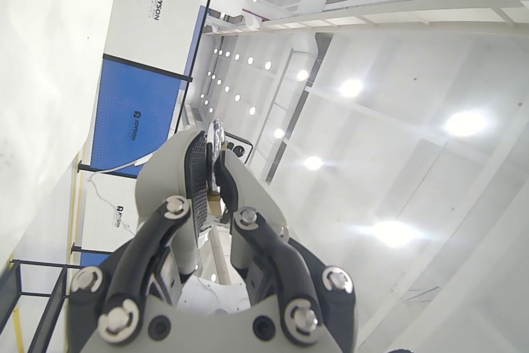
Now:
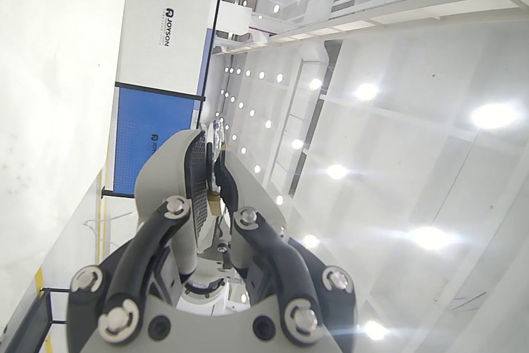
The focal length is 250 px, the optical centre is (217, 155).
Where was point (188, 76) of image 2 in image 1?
[176, 54]
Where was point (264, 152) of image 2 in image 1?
[246, 139]
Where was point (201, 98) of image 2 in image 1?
[188, 79]
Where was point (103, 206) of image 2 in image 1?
[78, 181]
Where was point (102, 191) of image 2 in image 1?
[79, 165]
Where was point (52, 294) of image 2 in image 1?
[22, 266]
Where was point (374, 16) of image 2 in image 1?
[366, 13]
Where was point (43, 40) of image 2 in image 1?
[34, 10]
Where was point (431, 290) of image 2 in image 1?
[388, 280]
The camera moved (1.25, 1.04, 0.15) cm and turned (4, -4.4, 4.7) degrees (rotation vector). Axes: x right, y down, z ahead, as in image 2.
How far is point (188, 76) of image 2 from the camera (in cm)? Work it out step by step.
In image 1: (176, 54)
Lens distortion: small
With the camera's turn undone = (176, 54) rotated by (-4, 4.4, -4.7) degrees = (189, 77)
Shift in x = 189 - 188 = 1 px, too small to triangulate
Depth ≈ 287.6 cm
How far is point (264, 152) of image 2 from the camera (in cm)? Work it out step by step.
In image 1: (246, 139)
Lens distortion: small
With the camera's turn undone = (246, 139) rotated by (-4, 4.4, -4.7) degrees = (265, 153)
Shift in x = 265 - 264 = 1 px, too small to triangulate
Depth ≈ 677.1 cm
